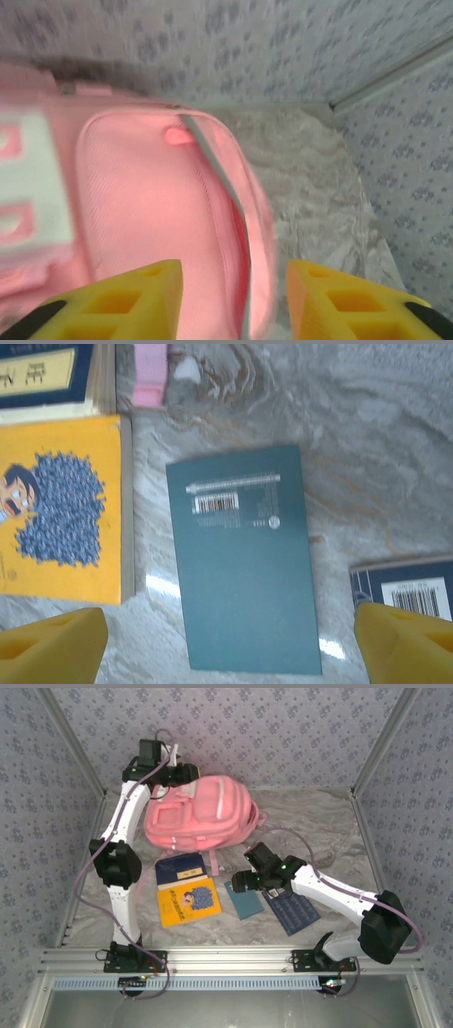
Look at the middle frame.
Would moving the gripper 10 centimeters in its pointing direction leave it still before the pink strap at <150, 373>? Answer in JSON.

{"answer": true}

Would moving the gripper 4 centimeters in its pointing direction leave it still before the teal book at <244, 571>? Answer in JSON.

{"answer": true}

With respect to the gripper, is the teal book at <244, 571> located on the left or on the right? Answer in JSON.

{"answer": "right"}

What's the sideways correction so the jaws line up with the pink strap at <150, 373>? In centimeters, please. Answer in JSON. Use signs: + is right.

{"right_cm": -5.8}

